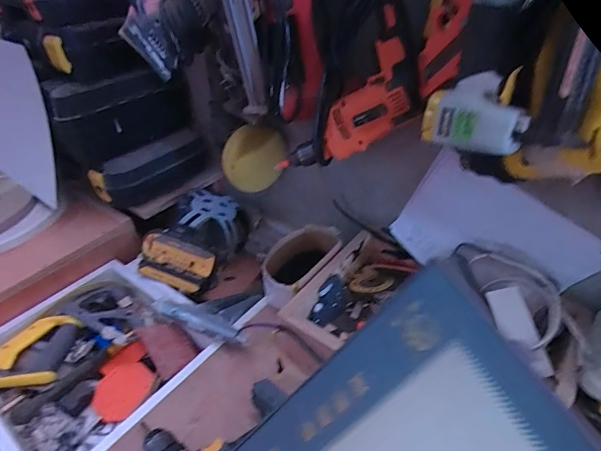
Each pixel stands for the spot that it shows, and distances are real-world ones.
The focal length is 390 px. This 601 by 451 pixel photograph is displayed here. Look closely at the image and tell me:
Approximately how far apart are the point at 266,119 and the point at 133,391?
21.94 inches

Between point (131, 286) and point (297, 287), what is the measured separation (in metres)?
0.40

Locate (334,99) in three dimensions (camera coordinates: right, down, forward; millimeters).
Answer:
(52, -194, 596)

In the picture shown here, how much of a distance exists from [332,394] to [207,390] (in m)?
0.40

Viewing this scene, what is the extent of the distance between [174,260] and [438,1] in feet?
2.27

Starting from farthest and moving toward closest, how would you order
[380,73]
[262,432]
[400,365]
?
[380,73], [262,432], [400,365]

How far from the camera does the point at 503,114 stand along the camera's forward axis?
419mm

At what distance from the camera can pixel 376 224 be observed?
79.6 cm

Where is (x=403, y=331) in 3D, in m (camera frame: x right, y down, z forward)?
(0.071, 0.073, 0.268)

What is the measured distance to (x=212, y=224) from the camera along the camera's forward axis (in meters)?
0.91

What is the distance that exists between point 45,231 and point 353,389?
0.86 m

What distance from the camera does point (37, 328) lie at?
765 millimetres

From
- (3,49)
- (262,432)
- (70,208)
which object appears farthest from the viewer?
(70,208)

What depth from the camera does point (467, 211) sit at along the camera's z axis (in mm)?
667

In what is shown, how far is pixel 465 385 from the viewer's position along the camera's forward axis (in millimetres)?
243

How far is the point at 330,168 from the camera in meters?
0.78

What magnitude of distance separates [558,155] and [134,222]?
850mm

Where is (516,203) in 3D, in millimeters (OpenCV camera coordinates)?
(340, -35, 612)

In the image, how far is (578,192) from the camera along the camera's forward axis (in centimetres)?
54.9

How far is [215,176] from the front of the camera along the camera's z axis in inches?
39.91

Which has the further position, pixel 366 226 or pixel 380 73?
pixel 366 226

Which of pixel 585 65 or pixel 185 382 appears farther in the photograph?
pixel 185 382

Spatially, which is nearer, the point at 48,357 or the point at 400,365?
the point at 400,365
